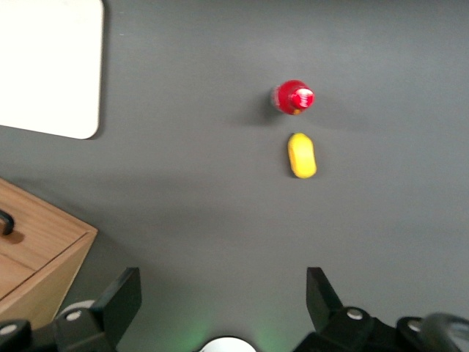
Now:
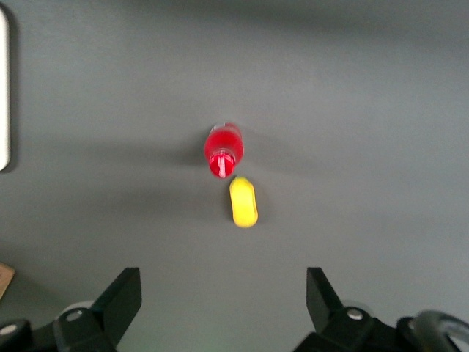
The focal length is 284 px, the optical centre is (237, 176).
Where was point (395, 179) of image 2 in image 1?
[441, 131]
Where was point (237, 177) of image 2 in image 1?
[295, 133]
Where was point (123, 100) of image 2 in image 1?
[195, 69]
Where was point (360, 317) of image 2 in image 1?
on the gripper
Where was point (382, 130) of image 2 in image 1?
[427, 84]
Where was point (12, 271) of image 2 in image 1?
[95, 231]
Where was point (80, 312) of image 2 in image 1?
on the gripper
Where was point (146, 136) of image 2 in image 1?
[214, 99]
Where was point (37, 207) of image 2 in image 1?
[118, 169]
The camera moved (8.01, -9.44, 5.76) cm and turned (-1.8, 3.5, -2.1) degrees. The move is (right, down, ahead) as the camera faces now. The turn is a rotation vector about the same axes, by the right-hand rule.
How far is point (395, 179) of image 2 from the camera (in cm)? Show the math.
In image 1: (441, 131)
Lens distortion: small
Corrected for the turn = (441, 131) rotated by (1.8, -3.5, 2.1) degrees = (418, 131)
Parallax in y = 131 - 179 = -48 px
Pixels from centre = 131 - 176 = -45 px
Depth = (focal length × move down - pixels from centre × move ahead) / parallax = (284 × (-9.44) - (-45) × 5.76) / (-48) = (-2680.96 - (-259.2)) / (-48) = -2421.76 / (-48) = 50.5 cm
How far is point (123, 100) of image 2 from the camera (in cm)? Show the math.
In image 1: (195, 69)
Lens distortion: small
Corrected for the turn = (195, 69) rotated by (1.8, -3.5, 2.1) degrees = (181, 56)
Parallax in x = 181 - 123 = 58 px
Pixels from centre = 181 - 237 = -56 px
Depth = (focal length × move right - pixels from centre × move ahead) / parallax = (284 × 8.01 - (-56) × 5.76) / 58 = (2274.84 - (-322.56)) / 58 = 2597.4 / 58 = 44.8 cm
